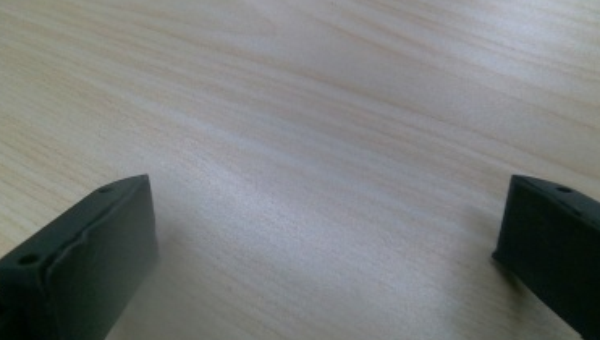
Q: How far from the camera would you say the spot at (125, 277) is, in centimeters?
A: roughly 7.2 cm
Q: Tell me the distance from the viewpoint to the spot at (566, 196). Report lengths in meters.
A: roughly 0.071 m
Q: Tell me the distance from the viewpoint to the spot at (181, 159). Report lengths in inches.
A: roughly 4.3 in
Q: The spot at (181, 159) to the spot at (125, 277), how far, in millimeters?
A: roughly 46 mm
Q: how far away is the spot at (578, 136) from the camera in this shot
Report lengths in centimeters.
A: roughly 11.2 cm
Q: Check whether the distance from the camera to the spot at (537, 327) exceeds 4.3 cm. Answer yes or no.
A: yes
